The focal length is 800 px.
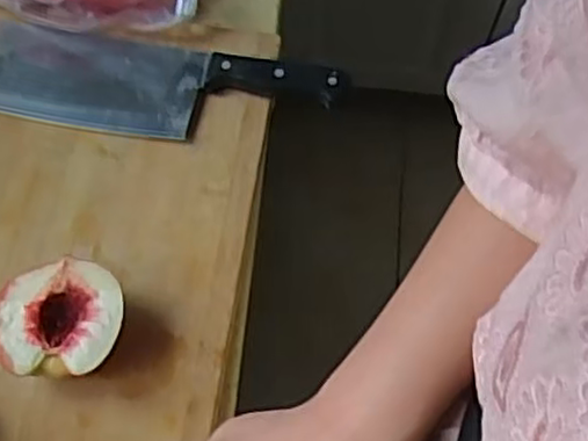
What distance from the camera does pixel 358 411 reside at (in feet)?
1.136

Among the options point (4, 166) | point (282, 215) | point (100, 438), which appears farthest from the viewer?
point (282, 215)

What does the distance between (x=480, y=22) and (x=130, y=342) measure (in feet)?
4.464

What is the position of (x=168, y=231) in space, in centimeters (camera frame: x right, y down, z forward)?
(-8.5, 0.7, 54.0)

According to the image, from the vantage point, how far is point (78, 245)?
53.2 centimetres

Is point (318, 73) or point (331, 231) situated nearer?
point (318, 73)

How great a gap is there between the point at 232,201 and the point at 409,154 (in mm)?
795

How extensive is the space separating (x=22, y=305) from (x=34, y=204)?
0.085 metres

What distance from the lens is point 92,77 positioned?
1.918 feet

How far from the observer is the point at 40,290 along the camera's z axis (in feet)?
1.588

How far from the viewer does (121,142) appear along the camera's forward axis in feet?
1.847

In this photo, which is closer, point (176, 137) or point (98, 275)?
point (98, 275)

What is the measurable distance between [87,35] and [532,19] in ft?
1.226

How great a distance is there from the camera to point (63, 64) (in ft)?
1.925

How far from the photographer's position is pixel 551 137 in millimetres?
294

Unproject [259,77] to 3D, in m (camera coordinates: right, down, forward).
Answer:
(-0.025, -0.104, 0.579)

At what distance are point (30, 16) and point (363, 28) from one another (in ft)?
3.501

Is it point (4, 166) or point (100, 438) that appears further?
point (4, 166)

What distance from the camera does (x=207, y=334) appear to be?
523 millimetres

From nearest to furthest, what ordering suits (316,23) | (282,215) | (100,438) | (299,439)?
(299,439)
(100,438)
(282,215)
(316,23)

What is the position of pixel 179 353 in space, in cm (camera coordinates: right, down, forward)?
(-7.4, 8.5, 51.3)

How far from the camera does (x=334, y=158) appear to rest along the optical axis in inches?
49.07

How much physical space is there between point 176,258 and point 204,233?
0.082ft
